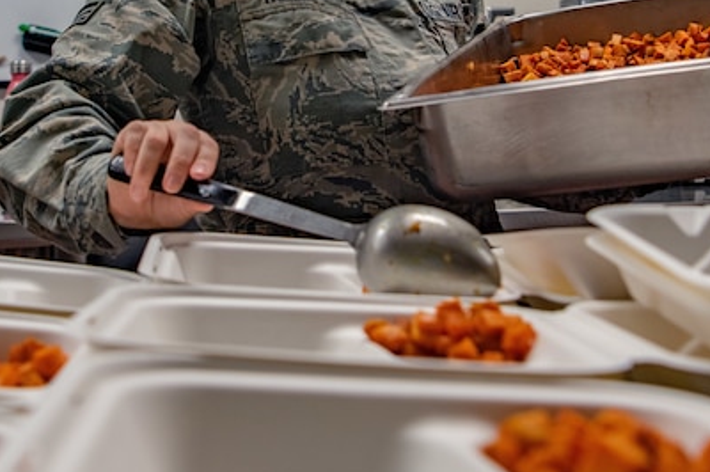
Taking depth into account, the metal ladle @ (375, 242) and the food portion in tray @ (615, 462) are 33.3 cm apart.
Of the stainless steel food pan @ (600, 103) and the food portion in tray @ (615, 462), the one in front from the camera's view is the food portion in tray.
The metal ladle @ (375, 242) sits 72.4 cm from the camera.
